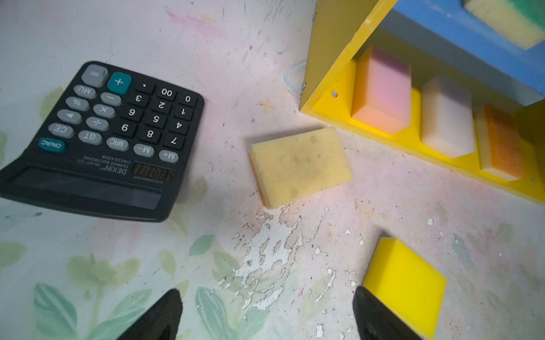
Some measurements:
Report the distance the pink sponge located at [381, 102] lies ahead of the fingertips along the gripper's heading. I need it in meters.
Roughly 0.204 m.
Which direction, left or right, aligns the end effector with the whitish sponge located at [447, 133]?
Right.
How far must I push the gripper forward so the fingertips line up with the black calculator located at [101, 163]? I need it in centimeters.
Roughly 9.4 cm.
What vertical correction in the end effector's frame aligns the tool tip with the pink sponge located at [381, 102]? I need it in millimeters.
Up by 67 mm.
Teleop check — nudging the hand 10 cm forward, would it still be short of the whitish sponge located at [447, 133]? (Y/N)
Y.
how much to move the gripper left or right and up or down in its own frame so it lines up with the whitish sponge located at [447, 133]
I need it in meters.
Right by 0.265 m and up by 0.027 m.
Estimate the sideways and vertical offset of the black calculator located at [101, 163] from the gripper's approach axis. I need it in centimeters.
Left by 13.7 cm and up by 3.1 cm.
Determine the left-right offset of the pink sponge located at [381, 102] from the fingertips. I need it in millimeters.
Right by 154 mm.
